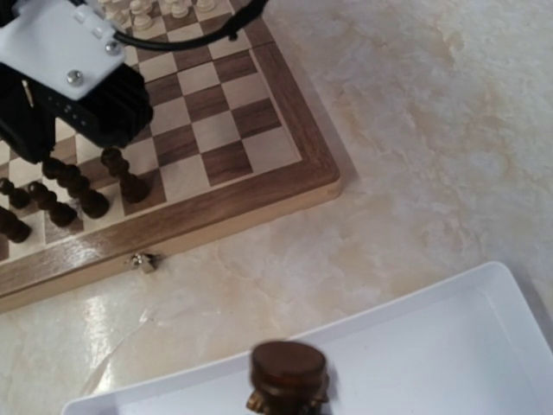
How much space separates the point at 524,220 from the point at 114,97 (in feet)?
0.883

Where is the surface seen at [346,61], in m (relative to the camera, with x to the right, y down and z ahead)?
(0.064, -0.127, 0.370)

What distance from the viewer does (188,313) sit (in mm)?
277

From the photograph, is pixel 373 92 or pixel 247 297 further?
pixel 373 92

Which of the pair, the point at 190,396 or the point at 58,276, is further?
the point at 58,276

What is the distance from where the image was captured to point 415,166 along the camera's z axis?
0.312 metres

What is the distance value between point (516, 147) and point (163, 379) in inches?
11.59

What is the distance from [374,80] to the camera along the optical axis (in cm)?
35.6

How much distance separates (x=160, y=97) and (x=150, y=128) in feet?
0.102

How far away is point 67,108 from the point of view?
0.603 ft

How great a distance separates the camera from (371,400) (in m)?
0.237

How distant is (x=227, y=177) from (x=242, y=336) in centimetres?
10.5

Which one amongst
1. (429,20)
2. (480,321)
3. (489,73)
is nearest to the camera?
(480,321)

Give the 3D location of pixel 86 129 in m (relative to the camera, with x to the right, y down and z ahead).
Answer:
(-0.084, -0.035, 0.188)

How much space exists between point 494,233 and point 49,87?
27.8cm

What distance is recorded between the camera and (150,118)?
20.6 cm

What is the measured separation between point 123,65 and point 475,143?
0.255 metres

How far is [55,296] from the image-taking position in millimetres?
292

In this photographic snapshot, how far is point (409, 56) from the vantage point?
14.44 inches

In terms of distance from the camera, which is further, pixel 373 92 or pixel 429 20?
pixel 429 20

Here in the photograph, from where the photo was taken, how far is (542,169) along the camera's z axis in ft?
0.982

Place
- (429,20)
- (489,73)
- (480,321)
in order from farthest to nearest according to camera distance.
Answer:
(429,20) → (489,73) → (480,321)

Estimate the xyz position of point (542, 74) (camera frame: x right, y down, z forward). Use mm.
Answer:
(237, -117, 343)
